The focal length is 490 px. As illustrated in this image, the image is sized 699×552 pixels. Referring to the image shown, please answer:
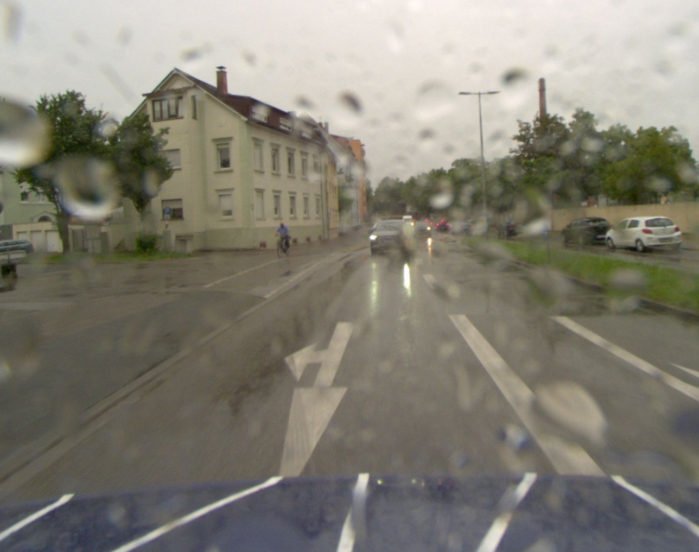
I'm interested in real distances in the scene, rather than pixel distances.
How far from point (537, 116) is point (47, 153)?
45589mm

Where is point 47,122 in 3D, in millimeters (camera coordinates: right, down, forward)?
(-19707, -10082, 32155)

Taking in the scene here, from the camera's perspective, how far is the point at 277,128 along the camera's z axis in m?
35.8

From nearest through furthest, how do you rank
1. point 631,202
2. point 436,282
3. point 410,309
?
point 410,309, point 436,282, point 631,202

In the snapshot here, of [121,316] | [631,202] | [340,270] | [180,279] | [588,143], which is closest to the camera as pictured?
[121,316]

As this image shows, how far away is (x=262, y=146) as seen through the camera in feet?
115

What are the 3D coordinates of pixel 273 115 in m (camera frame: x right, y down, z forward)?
(-5.69, -12.27, 36.73)

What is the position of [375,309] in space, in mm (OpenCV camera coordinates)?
(523, 607, 9427)

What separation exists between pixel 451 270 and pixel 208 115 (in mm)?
25041

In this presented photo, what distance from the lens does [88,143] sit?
32.1 meters

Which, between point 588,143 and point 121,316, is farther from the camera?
point 588,143

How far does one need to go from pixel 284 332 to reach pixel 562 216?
1534 inches

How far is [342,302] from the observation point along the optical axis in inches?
415

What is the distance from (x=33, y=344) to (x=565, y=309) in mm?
8610

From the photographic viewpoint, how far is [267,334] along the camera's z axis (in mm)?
7710

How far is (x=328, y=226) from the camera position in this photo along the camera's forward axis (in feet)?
153

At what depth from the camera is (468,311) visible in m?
8.83

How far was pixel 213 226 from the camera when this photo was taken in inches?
1373

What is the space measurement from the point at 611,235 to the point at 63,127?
32362 millimetres

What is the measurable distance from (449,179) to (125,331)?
72481mm

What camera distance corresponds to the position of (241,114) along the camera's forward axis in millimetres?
32698

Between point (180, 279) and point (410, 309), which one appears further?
point (180, 279)

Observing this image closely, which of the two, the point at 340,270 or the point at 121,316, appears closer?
the point at 121,316
